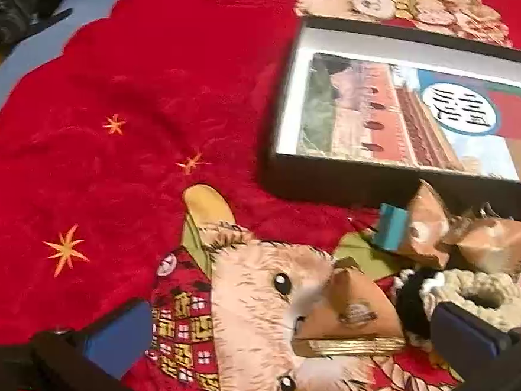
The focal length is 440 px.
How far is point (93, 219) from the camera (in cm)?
26.4
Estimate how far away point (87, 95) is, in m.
0.355
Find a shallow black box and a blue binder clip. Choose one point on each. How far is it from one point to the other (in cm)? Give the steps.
Shallow black box: pixel (455, 190), depth: about 28.2 cm
Blue binder clip: pixel (387, 225), depth: about 26.6 cm
Difference in the image plane: about 5.5 cm
Depth difference = 28.2 - 26.6 = 1.6 cm
Straight-line distance = sqrt(difference in the image plane^2 + depth difference^2) = sqrt(5.5^2 + 1.6^2) = 5.7 cm
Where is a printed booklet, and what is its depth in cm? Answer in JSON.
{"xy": [437, 116], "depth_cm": 37.5}
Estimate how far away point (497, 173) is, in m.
0.330
